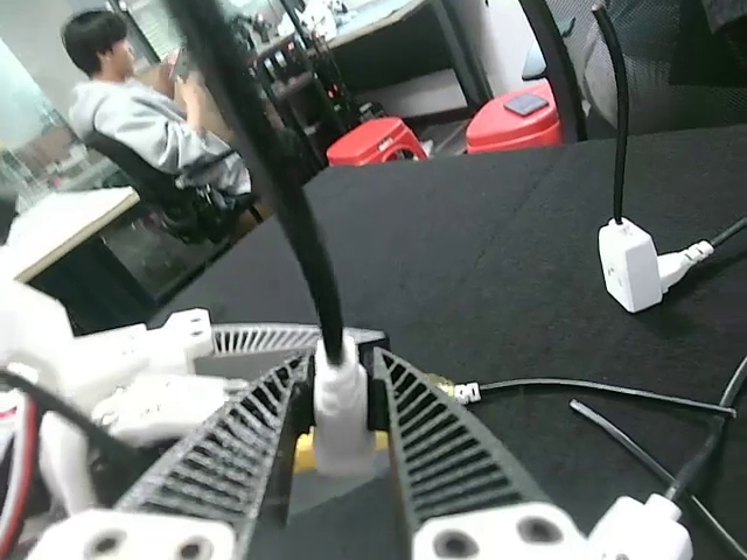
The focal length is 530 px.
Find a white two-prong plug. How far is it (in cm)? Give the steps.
Position in the image: (639, 277)
Endpoints: (617, 223), (674, 284)
Apparent size = √((674 - 617)² + (284 - 223)²) = 83 px
True size ≈ 4.8 cm
Distance from the camera = focal length × true size / apparent size = 530 × 4.8 / 83 = 30.7 cm
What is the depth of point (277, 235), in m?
0.633
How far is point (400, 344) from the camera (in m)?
0.373
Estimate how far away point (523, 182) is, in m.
0.453
